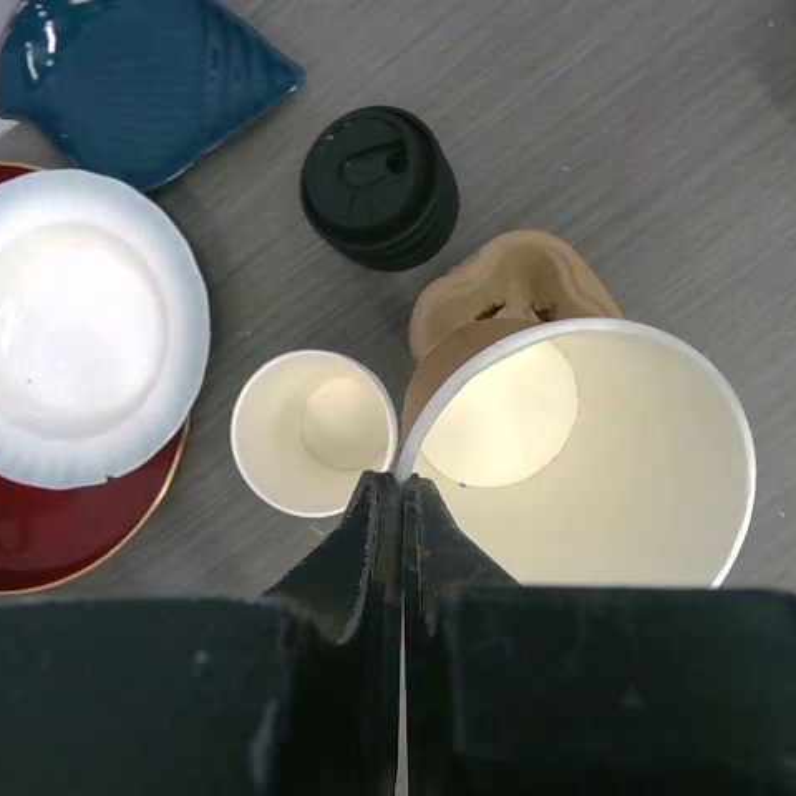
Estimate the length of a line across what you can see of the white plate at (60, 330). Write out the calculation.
Real size ≈ 20.7 cm
Opposite edges: (61, 171), (61, 488)
Size in the image = 488 - 171 = 317 px
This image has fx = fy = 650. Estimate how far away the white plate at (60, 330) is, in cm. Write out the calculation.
Depth = focal length * real size / size in the image = 650 * 20.7 / 317 = 42.4 cm
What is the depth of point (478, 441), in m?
0.22
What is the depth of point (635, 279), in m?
0.42
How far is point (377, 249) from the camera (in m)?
0.38
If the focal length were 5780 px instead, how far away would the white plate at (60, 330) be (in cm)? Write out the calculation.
Depth = focal length * real size / size in the image = 5780 * 20.7 / 317 = 377.4 cm
